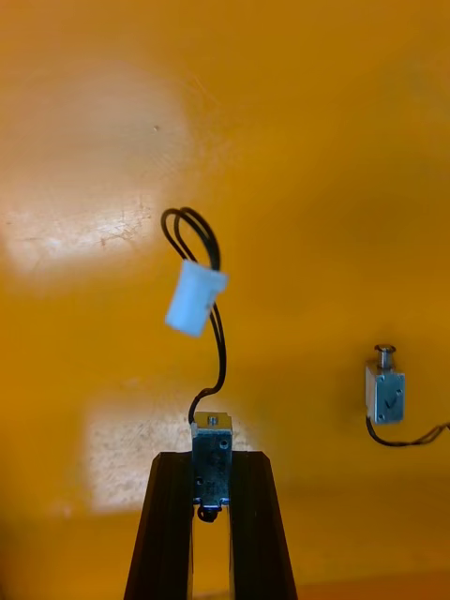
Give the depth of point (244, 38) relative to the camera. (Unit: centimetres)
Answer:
11.1 centimetres.
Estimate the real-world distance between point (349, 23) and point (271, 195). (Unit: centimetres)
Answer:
5.5 centimetres.
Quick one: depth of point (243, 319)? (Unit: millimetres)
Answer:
134 millimetres.
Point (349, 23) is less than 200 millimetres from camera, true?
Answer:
Yep.
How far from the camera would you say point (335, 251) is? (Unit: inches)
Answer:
5.0 inches.
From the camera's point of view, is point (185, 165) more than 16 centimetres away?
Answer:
Nope.
